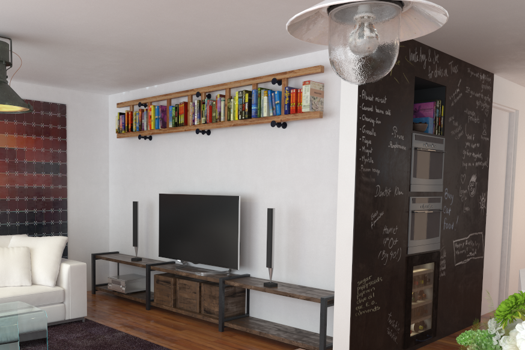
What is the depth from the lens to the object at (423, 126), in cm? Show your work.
Edge pixels: (412, 125), (434, 125)
Actual size across the line of sight ≈ 18.1 cm
Apparent size = 434 - 412 = 22 px
Focal length ≈ 530 px
Distance = focal length × actual size / apparent size = 530 × 18.1 / 22 = 436.0 cm
